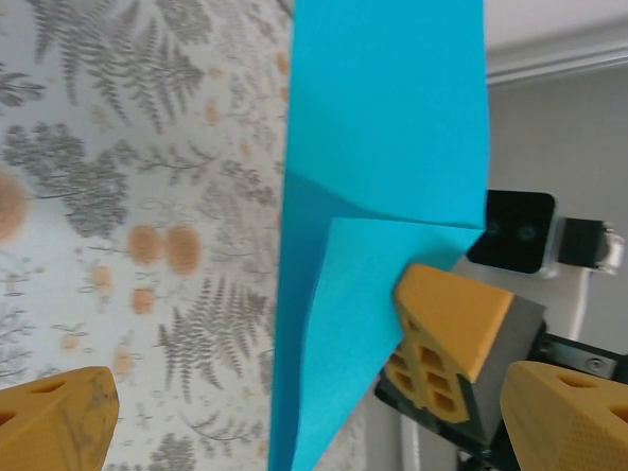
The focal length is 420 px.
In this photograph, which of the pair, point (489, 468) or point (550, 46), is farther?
point (550, 46)

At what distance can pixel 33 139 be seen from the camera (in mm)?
224

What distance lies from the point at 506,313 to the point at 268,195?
34.8 centimetres

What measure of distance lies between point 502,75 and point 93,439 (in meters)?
0.809

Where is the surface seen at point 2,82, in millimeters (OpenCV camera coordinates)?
(-164, -81, 211)

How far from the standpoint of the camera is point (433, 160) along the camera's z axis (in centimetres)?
15.3

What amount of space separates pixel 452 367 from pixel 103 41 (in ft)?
0.942

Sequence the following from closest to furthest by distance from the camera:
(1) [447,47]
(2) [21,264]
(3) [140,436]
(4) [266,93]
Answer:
(1) [447,47], (2) [21,264], (3) [140,436], (4) [266,93]

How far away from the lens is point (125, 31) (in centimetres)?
28.9

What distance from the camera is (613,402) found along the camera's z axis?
7.2cm

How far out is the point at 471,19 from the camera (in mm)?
162

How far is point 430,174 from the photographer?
0.152m

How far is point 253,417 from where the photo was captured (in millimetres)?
405

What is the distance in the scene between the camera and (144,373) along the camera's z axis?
0.286m

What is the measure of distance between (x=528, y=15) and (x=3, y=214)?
69.8 cm

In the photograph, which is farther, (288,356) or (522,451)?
(288,356)

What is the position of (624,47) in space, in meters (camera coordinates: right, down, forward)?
(0.482, -0.293, 0.655)

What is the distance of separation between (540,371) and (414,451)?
74.9cm

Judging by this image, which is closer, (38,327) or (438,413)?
(438,413)

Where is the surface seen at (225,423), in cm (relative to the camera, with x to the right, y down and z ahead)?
(-7.8, 16.5, 36.4)

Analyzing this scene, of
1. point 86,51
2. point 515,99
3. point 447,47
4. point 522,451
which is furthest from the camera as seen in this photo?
point 515,99

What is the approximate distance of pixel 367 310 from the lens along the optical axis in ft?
0.441

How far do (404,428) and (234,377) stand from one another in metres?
0.479
